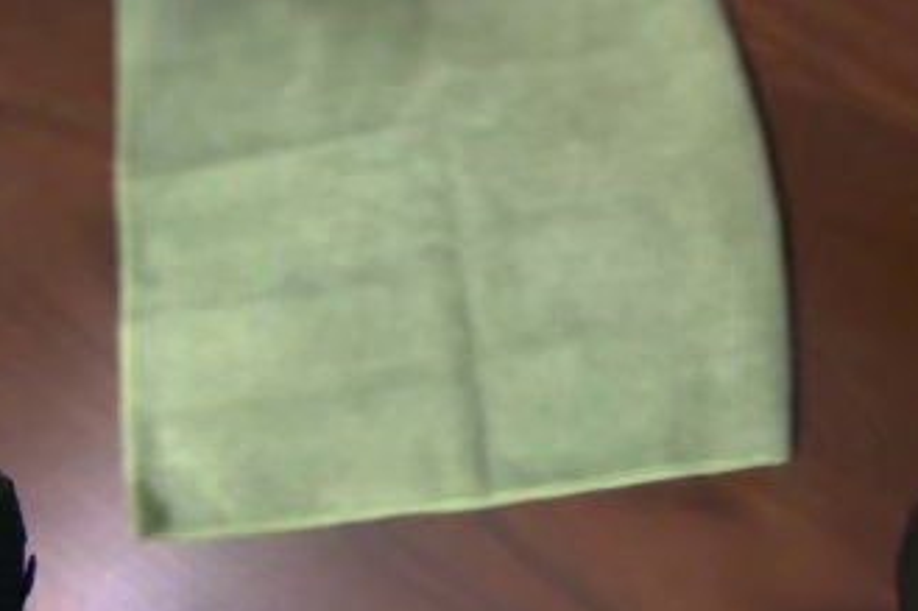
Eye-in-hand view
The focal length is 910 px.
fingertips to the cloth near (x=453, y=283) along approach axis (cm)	27
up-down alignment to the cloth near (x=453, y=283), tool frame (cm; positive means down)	11
